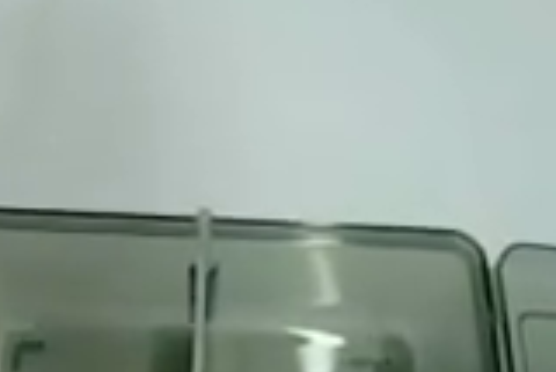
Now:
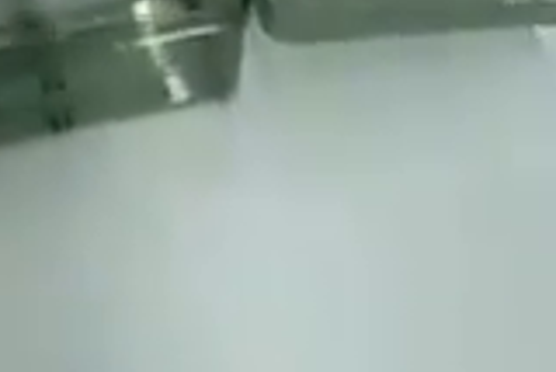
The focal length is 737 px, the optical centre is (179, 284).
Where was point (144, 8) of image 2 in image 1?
out of view
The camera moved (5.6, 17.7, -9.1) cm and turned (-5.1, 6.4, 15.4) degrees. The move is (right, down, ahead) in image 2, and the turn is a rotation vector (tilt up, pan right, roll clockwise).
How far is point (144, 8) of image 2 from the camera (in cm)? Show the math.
In image 1: out of view, so can't triangulate
Depth by eye ~ 24.1 cm
